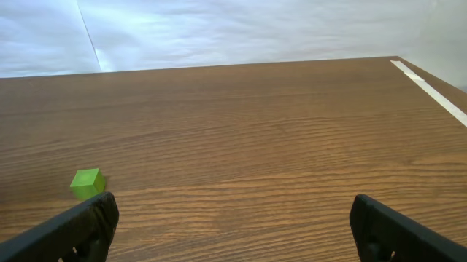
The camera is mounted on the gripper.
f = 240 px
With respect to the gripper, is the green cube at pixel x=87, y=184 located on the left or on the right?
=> Left.
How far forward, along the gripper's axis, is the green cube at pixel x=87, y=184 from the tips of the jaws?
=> 0.15 metres.
